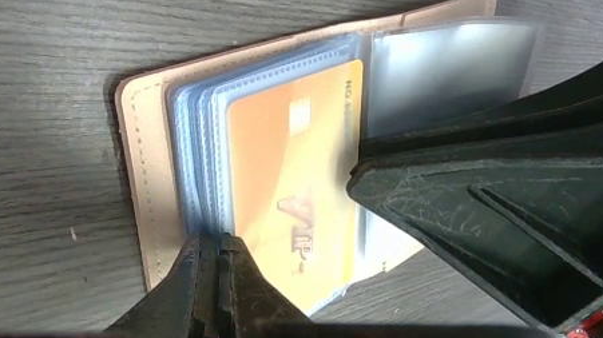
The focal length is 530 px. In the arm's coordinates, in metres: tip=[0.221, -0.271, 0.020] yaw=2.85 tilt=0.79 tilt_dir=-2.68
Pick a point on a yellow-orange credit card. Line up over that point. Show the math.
Yellow-orange credit card: pixel (293, 130)
Spot straight below the gripper: (193, 233)
Gap right in the image ≈ 0.025 m
Gap up in the image ≈ 0.031 m
Image right, in the arm's axes = (cos(yaw), sin(yaw)) = (cos(2.85), sin(2.85)) = (-0.958, 0.287)
Image up, in the arm's axes = (-sin(yaw), cos(yaw)) = (-0.287, -0.958)
Move = gap right · image right + gap up · image up = 0.025 · (-0.958, 0.287) + 0.031 · (-0.287, -0.958) = (-0.033, -0.023) m
Target = tip + move = (0.221, -0.271) + (-0.033, -0.023) = (0.188, -0.294) m
Length of the move = √((-0.033)² + (-0.023)²) = 0.040 m
Already lined up (within 0.02 m)? 0.040 ≥ 0.02, so no
